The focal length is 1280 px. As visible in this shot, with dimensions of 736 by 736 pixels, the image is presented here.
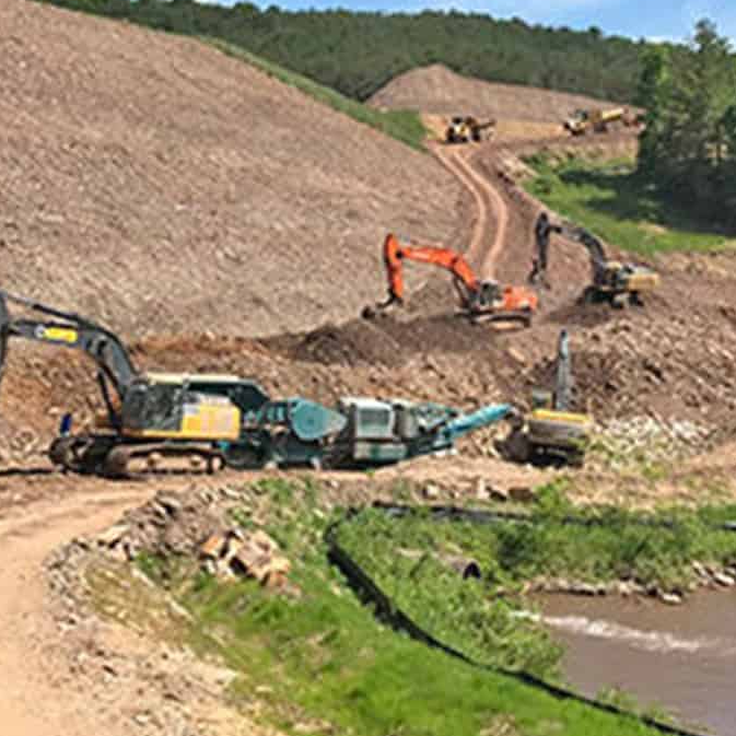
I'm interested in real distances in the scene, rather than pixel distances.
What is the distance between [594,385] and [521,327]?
5.21 metres

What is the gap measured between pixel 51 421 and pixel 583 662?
15.5m

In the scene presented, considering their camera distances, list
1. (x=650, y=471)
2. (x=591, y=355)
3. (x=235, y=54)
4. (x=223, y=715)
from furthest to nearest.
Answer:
1. (x=235, y=54)
2. (x=591, y=355)
3. (x=650, y=471)
4. (x=223, y=715)

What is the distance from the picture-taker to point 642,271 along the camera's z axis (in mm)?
50254

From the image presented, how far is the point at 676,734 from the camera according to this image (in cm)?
1451

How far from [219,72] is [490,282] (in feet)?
77.0

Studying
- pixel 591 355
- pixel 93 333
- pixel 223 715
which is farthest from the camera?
pixel 591 355

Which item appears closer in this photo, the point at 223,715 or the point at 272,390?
the point at 223,715

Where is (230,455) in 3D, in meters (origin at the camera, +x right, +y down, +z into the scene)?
(-3.17, 2.01, 29.30)

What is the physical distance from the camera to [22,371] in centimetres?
3355

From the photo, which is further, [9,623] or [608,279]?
[608,279]

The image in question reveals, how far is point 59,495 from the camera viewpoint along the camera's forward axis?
81.3 feet

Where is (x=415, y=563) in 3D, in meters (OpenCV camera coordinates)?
(0.91, 3.81, 24.83)

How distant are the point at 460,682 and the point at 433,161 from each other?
187 feet

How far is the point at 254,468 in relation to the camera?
29654 millimetres

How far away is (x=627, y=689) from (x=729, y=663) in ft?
8.82

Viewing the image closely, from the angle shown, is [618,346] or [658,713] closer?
[658,713]

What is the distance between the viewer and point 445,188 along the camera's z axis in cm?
6591

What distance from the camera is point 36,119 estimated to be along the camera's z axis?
1859 inches

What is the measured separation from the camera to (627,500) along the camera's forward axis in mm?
32060

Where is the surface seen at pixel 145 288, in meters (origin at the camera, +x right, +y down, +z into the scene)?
(-7.20, -2.59, 41.39)

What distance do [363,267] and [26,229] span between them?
14.5m

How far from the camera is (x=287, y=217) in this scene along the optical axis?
50909mm
